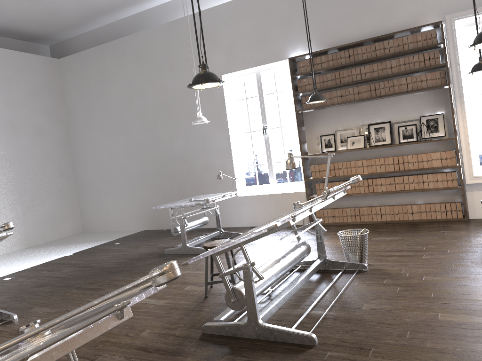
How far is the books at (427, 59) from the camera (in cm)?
645.7
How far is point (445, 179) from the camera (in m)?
6.433
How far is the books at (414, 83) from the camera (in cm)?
657.0
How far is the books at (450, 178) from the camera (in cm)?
643.2
